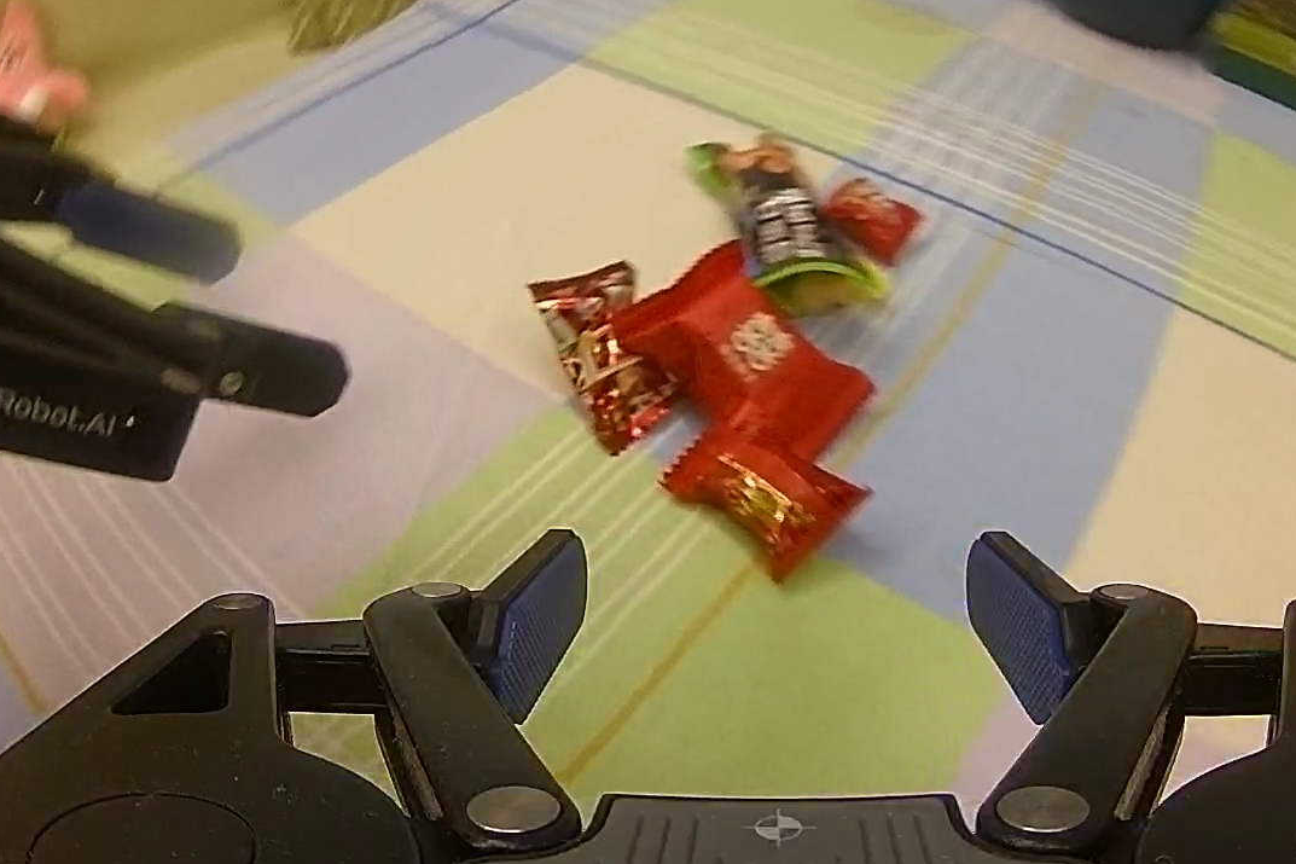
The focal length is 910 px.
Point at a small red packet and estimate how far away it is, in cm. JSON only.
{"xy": [789, 502], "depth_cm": 22.5}
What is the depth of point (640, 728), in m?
0.190
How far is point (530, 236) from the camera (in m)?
0.319
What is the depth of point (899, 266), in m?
0.327
